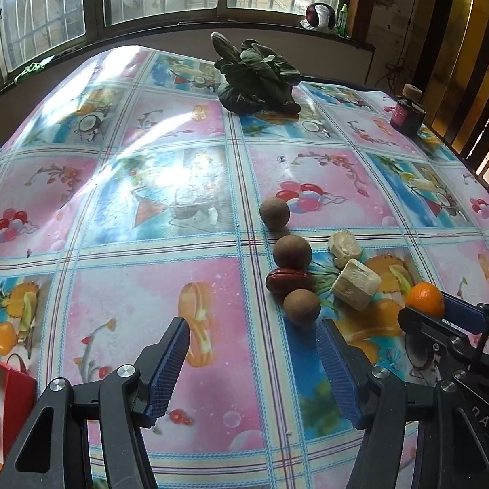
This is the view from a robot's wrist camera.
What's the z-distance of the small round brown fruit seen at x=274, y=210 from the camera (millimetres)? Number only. 174
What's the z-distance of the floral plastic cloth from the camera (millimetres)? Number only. 185
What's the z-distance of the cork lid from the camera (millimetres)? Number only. 280
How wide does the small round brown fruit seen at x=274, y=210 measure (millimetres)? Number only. 21
